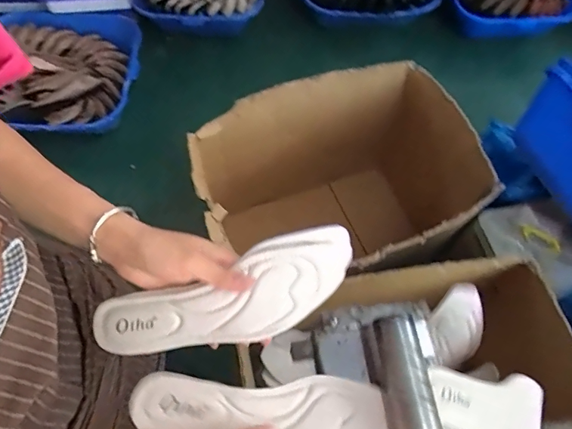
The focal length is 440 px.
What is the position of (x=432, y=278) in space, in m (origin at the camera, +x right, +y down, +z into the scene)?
(0.299, 0.130, 0.887)

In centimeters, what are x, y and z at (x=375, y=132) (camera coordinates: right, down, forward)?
(27.5, -25.1, 133.3)

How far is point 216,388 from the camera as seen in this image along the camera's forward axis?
1.231 feet

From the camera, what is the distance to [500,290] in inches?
38.45

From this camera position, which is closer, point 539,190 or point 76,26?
point 539,190

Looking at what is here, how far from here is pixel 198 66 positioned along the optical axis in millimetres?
1931

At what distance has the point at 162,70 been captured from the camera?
203.3 cm

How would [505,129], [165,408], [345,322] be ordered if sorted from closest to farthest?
[165,408]
[345,322]
[505,129]

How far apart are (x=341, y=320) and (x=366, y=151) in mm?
1044

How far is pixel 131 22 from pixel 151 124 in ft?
1.87

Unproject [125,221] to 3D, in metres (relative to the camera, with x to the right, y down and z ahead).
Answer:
(-0.133, 0.006, 0.358)

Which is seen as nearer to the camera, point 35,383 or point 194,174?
point 35,383

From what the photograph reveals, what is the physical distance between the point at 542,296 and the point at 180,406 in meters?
0.79

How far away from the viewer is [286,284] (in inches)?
14.87

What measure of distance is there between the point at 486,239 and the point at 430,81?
0.43 meters

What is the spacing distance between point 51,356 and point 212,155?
919 mm

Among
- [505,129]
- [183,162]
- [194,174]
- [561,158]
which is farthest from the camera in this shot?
[183,162]

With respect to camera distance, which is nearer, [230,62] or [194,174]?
[194,174]

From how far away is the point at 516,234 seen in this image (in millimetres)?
1117

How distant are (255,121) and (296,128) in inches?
8.02

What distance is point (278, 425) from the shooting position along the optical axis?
14.47 inches

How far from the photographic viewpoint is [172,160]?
220.5cm

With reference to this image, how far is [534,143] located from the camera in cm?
129.8
